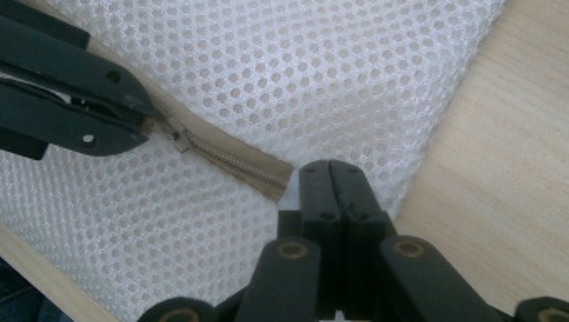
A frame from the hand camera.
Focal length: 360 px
Question: Does the beige zipper near (234,161) lie farther from the camera than the spot at (362,297)?
Answer: Yep.

Question: Does the spot at (144,0) lie farther from the camera than the spot at (484,130)?
Answer: Yep.

Question: How far away does the spot at (297,67) sit from the point where this was shot in millimeters? Leave out the unit.
Answer: 114

Question: Estimate the distance between the camera and the spot at (226,174). Answer in millimeters. Leave out the unit.
Answer: 119

Question: Let me know the depth of the spot at (476,149). Answer in millimeters. Leave out the unit.
Answer: 104

